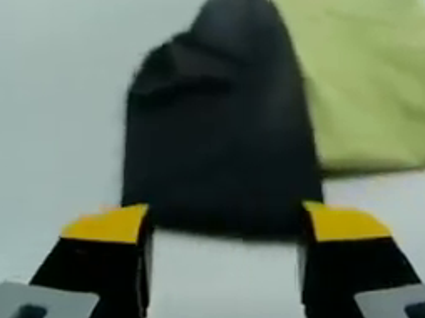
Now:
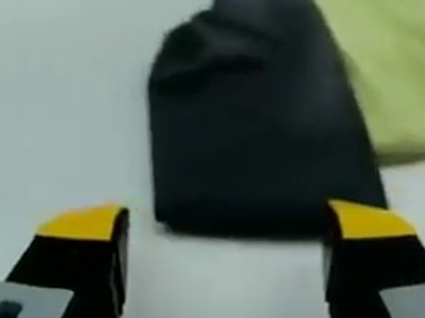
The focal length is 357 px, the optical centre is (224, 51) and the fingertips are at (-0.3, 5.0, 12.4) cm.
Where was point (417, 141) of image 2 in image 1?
[368, 160]
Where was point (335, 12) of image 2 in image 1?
[303, 35]
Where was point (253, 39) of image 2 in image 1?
[221, 60]
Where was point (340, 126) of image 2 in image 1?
[293, 145]
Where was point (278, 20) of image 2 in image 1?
[249, 43]
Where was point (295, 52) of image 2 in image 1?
[260, 74]
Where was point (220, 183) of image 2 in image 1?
[182, 191]
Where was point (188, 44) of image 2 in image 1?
[164, 64]
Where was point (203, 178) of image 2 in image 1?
[172, 190]
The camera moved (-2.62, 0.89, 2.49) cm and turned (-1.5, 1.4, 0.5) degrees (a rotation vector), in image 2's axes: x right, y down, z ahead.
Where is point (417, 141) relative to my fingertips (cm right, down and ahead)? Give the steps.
In image 1: (368, 160)
Lens distortion: too large to triangulate
Depth ~ 18.0 cm
Right of the camera ~ 11.2 cm
Down from the camera ~ 5.2 cm
From the fingertips = (right, down, depth) - fingertips = (11.2, 5.2, 18.0) - (-0.3, 5.0, 12.4) = (11.5, 0.2, 5.6) cm
If I closed now, would that point be between the fingertips? no
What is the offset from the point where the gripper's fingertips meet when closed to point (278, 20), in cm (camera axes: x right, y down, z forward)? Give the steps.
In image 1: (249, 43)
Lens distortion: small
Without the rotation = (249, 43) rotated by (1.5, -1.4, -0.5) degrees = (240, 33)
Parallax in x = 240 - 278 = -38 px
Pixels from centre = 240 - 224 = 16 px
Depth = (focal length * move right - pixels from centre * move ahead) / parallax = (357 * (-2.62) - 16 * 2.49) / (-38) = (-935.34 - 39.84) / (-38) = -975.18 / (-38) = 25.7 cm
Right of the camera = (x - centre x) * depth / focal length = (278 - 224) * 25.7 / 357 = 3.9 cm
Down from the camera = (y - centre y) * depth / focal length = (20 - 51) * 25.7 / 357 = -2.2 cm
From the fingertips = (right, down, depth) - fingertips = (3.9, -2.2, 25.7) - (-0.3, 5.0, 12.4) = (4.2, -7.2, 13.3) cm
If I closed now, would that point be between the fingertips? no
